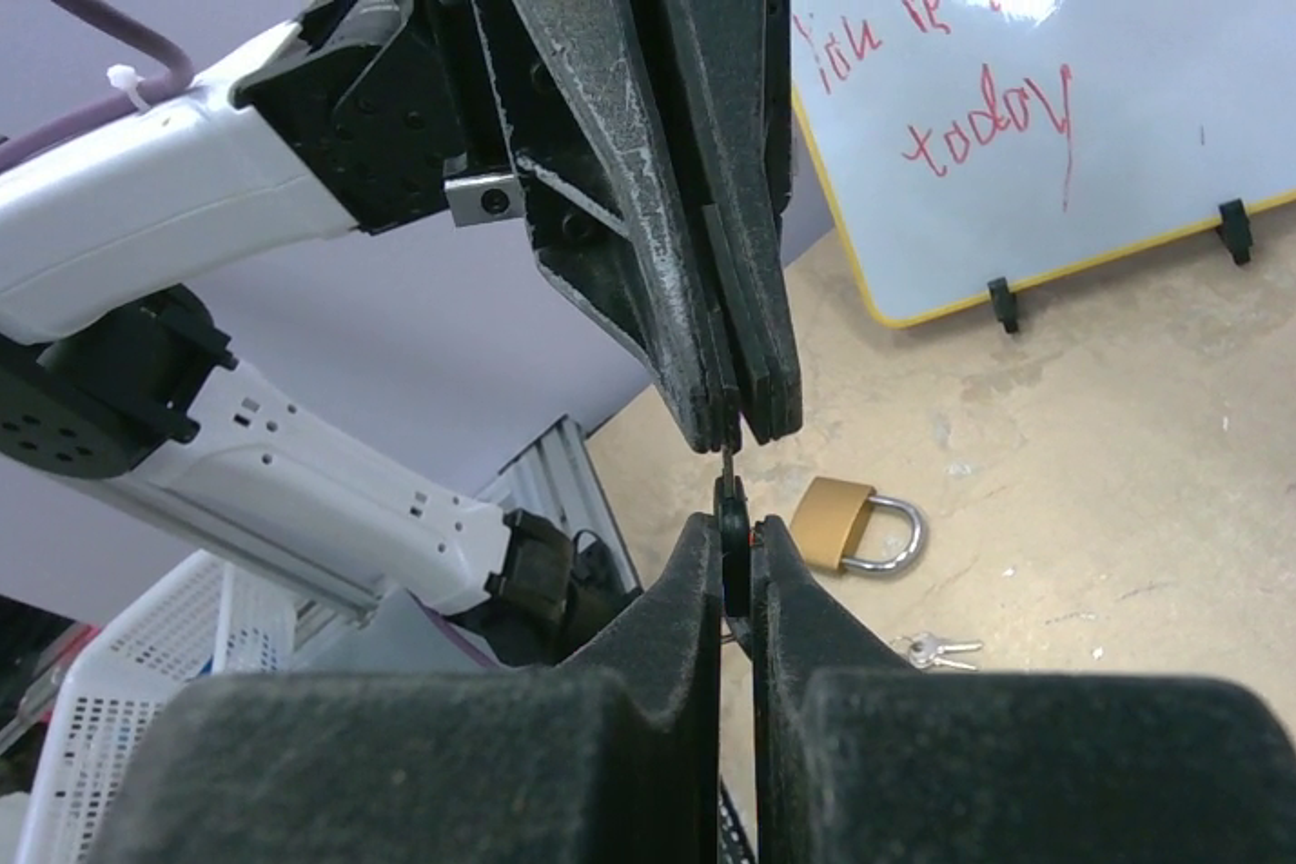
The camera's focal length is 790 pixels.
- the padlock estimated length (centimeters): 10
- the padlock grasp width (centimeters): 6
